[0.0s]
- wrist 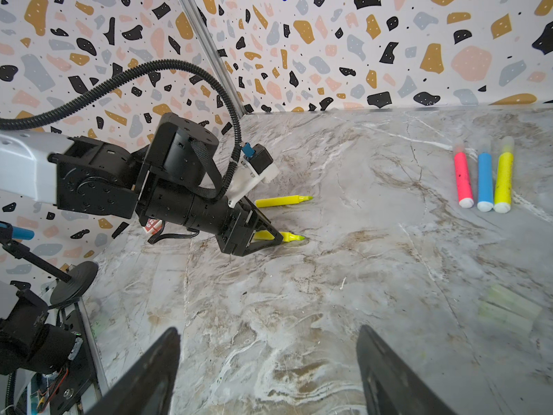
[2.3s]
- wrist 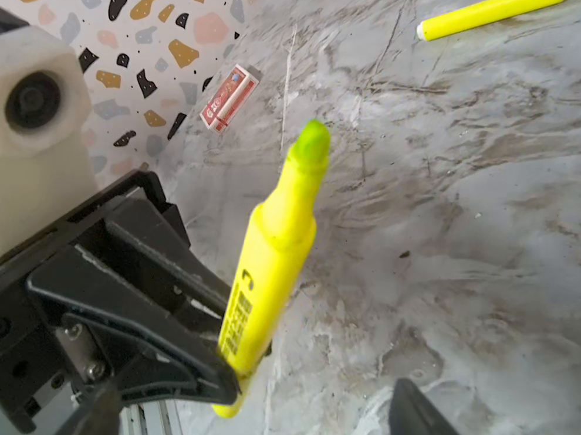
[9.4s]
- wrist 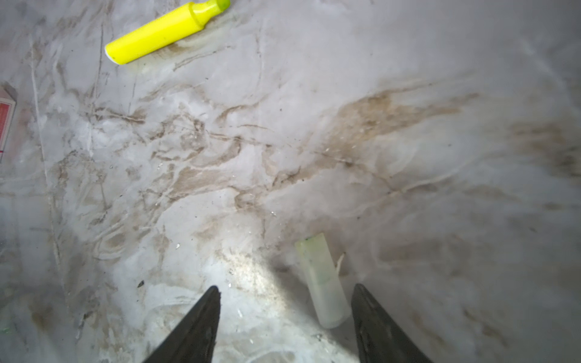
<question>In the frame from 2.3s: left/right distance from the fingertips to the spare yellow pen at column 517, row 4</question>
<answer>I'd say 7.2 inches to the right.</answer>
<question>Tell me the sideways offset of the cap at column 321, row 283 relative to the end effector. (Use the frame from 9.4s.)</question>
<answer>Best guess: 0.7 inches to the right.</answer>
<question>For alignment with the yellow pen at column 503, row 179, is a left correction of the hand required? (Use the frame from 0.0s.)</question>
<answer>No.</answer>
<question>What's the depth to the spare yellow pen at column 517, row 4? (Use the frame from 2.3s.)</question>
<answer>It's about 10.6 inches away.</answer>
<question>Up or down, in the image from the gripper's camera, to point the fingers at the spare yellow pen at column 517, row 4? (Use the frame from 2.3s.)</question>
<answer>Up, as the camera sees it.</answer>
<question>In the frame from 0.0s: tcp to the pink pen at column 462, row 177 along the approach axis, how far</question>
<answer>9.7 inches from the fingertips.</answer>
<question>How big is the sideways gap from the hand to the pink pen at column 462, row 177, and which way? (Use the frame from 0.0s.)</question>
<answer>Approximately 11.0 inches to the right.</answer>
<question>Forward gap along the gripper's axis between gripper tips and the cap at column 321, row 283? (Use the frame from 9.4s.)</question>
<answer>0.3 inches forward.</answer>
